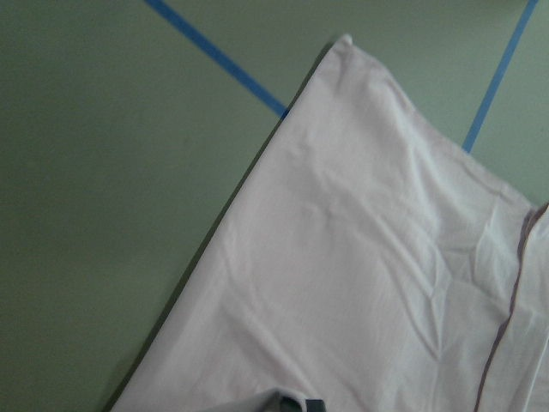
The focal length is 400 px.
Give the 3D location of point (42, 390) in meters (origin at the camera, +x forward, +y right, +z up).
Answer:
(0.212, -0.124, -0.098)

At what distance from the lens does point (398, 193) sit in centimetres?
32.9

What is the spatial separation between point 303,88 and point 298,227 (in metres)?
0.111

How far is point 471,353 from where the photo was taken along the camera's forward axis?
32.5cm

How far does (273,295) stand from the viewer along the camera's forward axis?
0.887 ft

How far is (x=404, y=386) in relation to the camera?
0.295 m

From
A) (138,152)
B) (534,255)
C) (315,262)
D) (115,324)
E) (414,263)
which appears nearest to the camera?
(115,324)

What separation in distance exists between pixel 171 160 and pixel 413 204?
19.8cm

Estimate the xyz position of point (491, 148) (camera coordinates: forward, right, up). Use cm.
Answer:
(38.5, 20.9, 5.7)

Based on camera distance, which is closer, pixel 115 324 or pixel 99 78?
pixel 115 324

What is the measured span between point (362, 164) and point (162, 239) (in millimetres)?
166

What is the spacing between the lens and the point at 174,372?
237 mm

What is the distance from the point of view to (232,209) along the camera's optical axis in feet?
0.892

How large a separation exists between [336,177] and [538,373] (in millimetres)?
254

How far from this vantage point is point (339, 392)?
0.275 metres

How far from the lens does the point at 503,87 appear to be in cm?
41.1

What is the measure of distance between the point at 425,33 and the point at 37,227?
36.7cm

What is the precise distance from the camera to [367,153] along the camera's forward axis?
324 millimetres

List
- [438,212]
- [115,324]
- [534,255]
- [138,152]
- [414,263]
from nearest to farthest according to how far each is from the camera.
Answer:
[115,324] → [138,152] → [414,263] → [438,212] → [534,255]

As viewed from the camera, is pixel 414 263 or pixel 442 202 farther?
pixel 442 202

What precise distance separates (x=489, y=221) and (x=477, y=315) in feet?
0.288

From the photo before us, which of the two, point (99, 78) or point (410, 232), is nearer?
point (99, 78)

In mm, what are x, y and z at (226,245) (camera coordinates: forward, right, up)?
(265, -32, -24)
